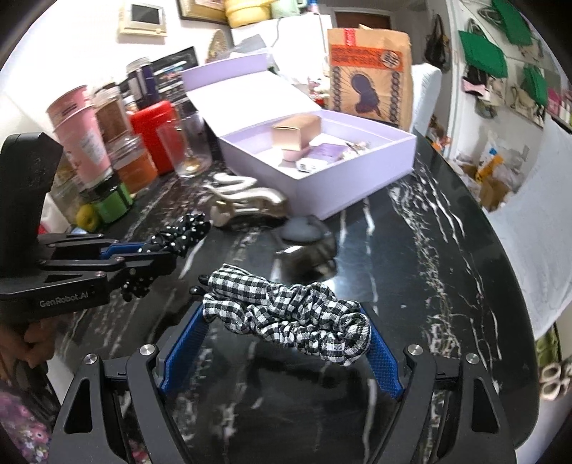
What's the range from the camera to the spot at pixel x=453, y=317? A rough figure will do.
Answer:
13 centimeters
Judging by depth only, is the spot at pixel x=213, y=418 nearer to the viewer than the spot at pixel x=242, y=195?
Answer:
yep
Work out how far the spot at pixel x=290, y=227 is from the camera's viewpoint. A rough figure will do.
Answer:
18 centimeters
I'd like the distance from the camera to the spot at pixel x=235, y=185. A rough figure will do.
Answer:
24 centimeters
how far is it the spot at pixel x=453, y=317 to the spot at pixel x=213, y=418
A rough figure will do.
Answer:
20 centimeters
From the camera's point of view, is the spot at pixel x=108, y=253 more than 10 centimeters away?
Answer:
yep
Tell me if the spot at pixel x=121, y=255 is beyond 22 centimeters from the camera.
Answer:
nope
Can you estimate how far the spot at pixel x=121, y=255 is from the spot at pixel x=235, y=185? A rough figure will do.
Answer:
15 centimeters
